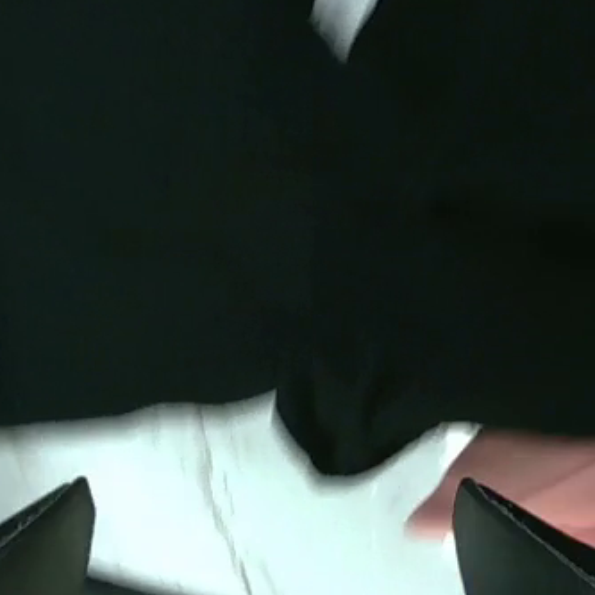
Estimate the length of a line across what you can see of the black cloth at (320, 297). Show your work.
Real size ≈ 18.9 cm
Opposite edges: (320, 41), (320, 470)
Size in the image = 470 − 41 = 429 px
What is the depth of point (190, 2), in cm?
32.8
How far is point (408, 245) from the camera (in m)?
0.292
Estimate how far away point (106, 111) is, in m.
0.371
